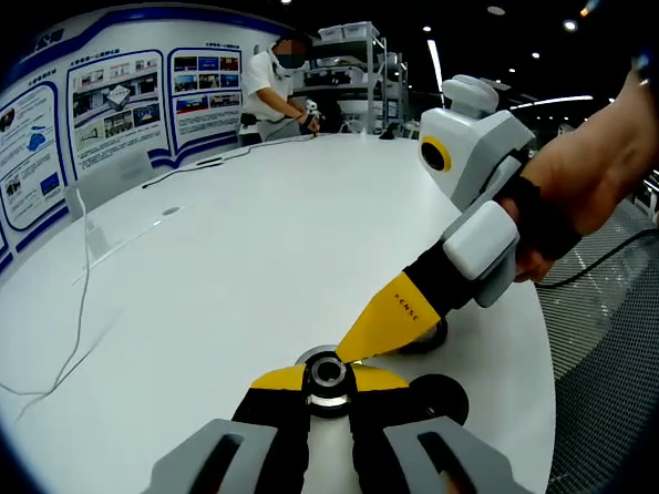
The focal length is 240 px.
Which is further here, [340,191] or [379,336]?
[340,191]

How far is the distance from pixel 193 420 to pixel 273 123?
1.69 m

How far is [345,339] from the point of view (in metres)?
0.12

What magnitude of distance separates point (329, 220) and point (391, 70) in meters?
3.70

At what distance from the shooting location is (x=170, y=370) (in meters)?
0.13

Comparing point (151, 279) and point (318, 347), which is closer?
point (318, 347)

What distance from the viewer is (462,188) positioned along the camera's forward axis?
5.57 inches

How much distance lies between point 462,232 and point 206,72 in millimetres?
2768

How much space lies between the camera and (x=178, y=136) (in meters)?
1.76

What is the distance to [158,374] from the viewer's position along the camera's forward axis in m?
0.12

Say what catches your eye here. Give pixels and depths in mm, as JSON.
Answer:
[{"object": "metal wheel", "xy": [327, 376], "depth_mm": 121}]

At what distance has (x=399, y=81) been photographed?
9.483 ft

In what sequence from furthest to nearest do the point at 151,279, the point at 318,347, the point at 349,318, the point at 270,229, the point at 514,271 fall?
the point at 270,229, the point at 151,279, the point at 349,318, the point at 318,347, the point at 514,271

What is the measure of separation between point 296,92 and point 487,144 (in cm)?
275.1

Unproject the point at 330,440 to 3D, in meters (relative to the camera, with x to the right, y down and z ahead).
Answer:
(0.001, 0.107, 0.098)

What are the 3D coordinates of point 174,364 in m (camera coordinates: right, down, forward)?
(-0.117, 0.088, 0.132)

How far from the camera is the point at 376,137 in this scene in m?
1.43

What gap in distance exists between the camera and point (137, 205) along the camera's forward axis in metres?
0.47
